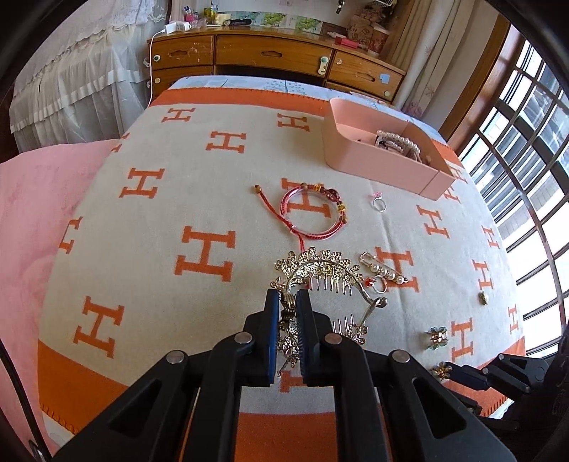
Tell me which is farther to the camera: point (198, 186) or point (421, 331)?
point (198, 186)

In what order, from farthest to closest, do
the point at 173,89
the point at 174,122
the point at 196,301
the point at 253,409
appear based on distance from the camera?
the point at 173,89
the point at 174,122
the point at 196,301
the point at 253,409

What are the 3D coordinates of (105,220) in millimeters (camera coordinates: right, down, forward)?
(-176, -21, 163)

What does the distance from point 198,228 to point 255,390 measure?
0.444 ft

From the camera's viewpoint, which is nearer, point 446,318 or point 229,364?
point 229,364

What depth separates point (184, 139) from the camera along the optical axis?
0.766ft

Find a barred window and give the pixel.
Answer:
(526, 142)

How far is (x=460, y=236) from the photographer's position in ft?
0.769

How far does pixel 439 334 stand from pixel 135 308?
256 millimetres

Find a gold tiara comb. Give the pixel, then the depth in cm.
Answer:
(320, 267), 14.0 cm

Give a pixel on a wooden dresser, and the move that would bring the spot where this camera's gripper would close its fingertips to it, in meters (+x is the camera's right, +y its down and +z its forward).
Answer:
(274,53), offset (-0.036, -0.816, 0.532)

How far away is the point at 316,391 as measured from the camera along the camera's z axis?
12.8cm

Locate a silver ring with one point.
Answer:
(379,206)

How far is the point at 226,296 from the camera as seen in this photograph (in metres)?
0.153

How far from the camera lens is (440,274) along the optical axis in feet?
0.640

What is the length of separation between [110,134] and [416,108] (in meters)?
1.608

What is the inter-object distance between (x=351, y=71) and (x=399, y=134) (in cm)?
68.7

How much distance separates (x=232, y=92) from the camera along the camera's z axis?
1.048 ft

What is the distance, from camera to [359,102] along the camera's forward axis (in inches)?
15.41

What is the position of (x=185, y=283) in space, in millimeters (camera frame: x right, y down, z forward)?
(-74, 32, 152)

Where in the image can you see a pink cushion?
(36, 213)

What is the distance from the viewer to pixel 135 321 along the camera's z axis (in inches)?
5.10

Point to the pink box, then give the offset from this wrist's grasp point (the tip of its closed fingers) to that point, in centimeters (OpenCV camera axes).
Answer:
[373,167], offset (10.7, -12.1, 10.0)
